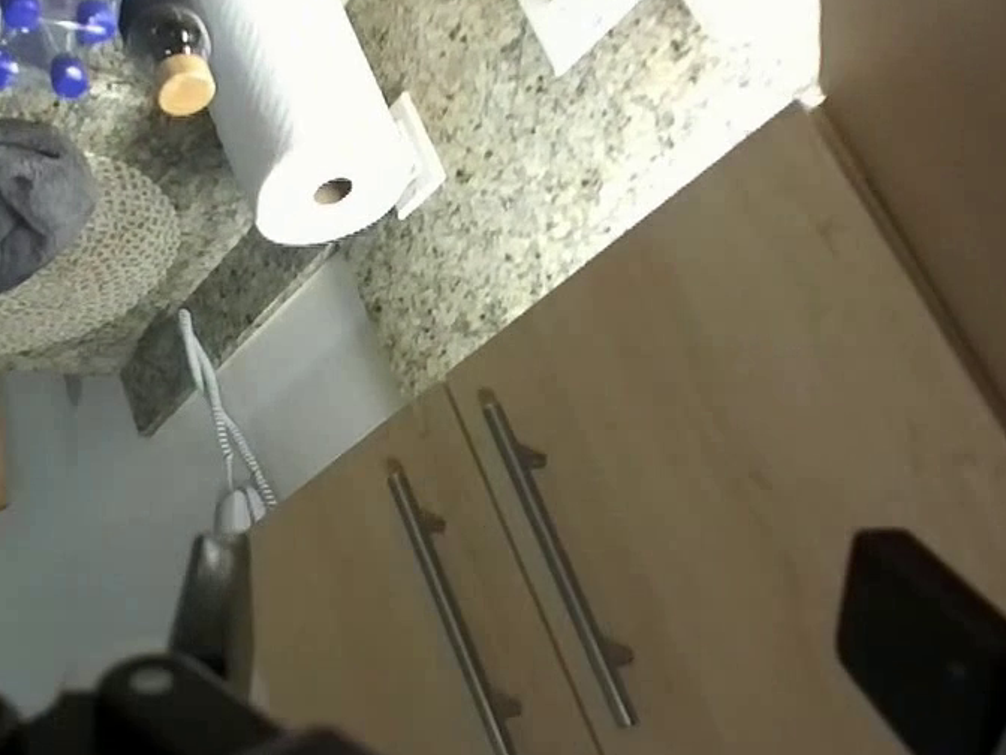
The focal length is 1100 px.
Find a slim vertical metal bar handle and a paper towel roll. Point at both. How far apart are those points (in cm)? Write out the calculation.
Slim vertical metal bar handle: pixel (424, 523), depth ≈ 72.7 cm
Paper towel roll: pixel (312, 138), depth ≈ 99.6 cm
Difference across the image ≈ 34.6 cm
Depth difference = 99.6 − 72.7 = 26.9 cm
Straight-line distance = √(difference across the image² + depth difference²) = √(34.6² + 26.9²) = 43.8 cm
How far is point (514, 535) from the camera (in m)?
0.679
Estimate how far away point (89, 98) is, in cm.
106.7
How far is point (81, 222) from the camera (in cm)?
114.8
